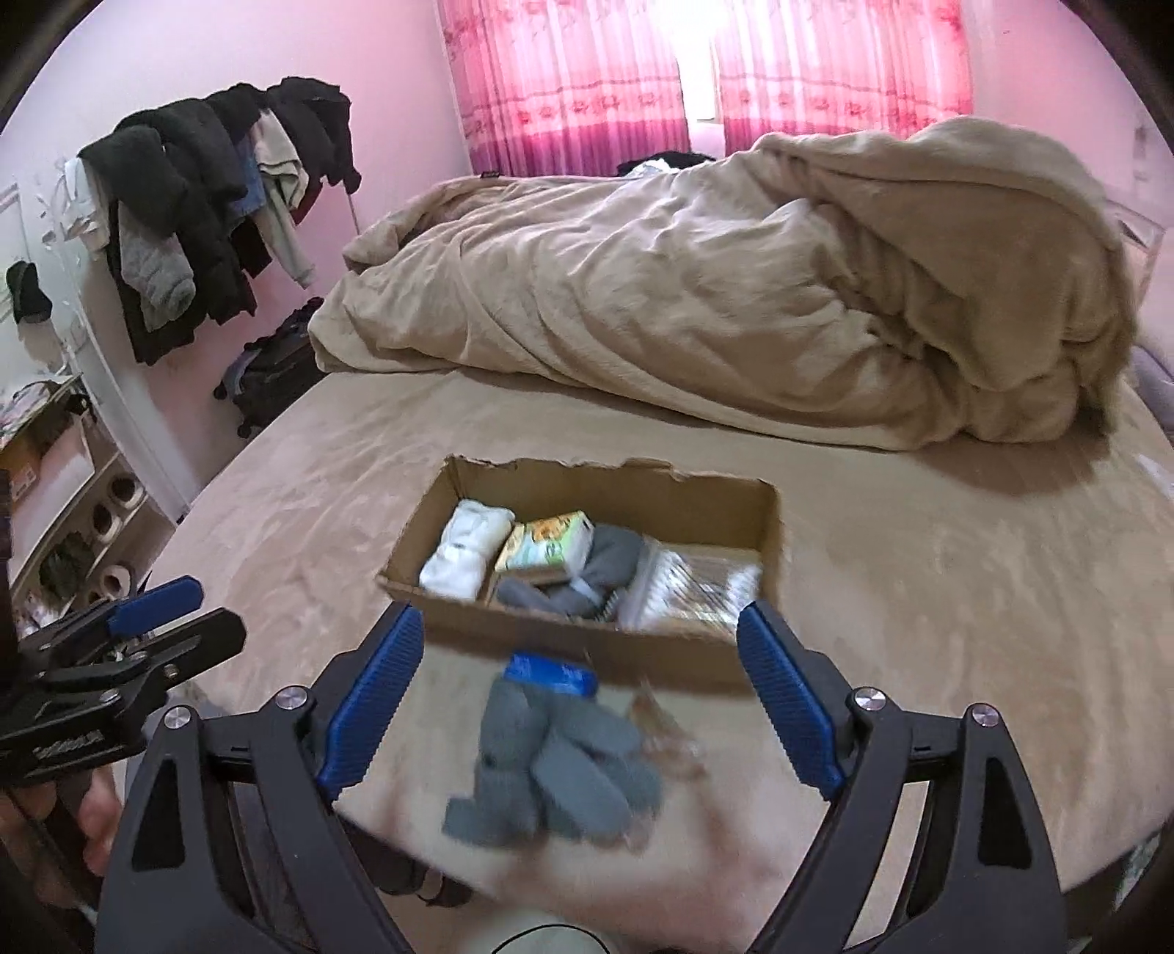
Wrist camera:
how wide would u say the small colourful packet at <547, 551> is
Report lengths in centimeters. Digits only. 7.0
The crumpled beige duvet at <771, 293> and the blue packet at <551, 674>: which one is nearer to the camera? blue packet
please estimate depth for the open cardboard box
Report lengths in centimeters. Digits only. 32.9
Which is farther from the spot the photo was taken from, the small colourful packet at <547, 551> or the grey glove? small colourful packet
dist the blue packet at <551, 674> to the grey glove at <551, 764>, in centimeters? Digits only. 6.4
